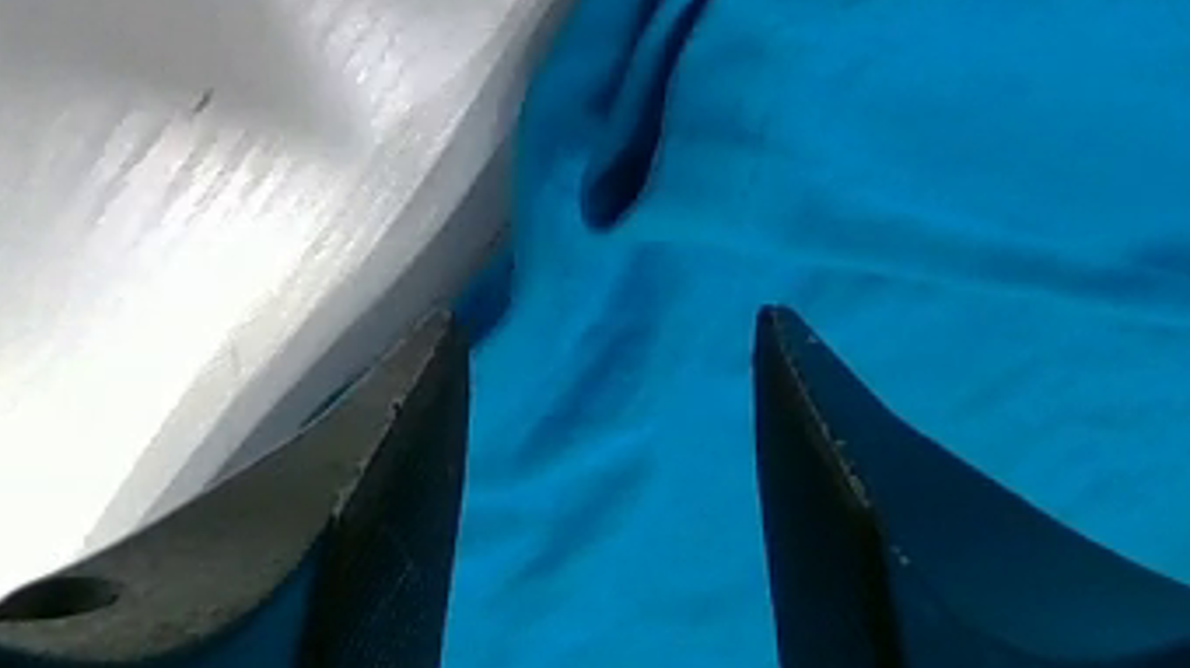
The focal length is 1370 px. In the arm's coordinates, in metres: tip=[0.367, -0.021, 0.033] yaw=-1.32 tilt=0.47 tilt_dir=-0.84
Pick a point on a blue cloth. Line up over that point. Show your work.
Blue cloth: pixel (925, 71)
Spot straight below the gripper: (538, 226)
Error right in the picture: about 0.055 m
Error up in the picture: about 0.006 m
Picture right, in the arm's axes = (cos(yaw), sin(yaw)) = (cos(-1.32), sin(-1.32)) = (0.248, -0.969)
Picture up, in the arm's axes = (-sin(yaw), cos(yaw)) = (0.969, 0.248)
Move = error right * picture right + error up * picture up = 0.055 * (0.248, -0.969) + 0.006 * (0.969, 0.248) = (0.019, -0.052) m
Target = tip + move = (0.367, -0.021) + (0.019, -0.052) = (0.386, -0.073) m
Length of the move = sqrt(0.019^2 + (-0.052)^2) = 0.055 m
Lined up already (within 0.02 m)? 0.055 >= 0.02, so no
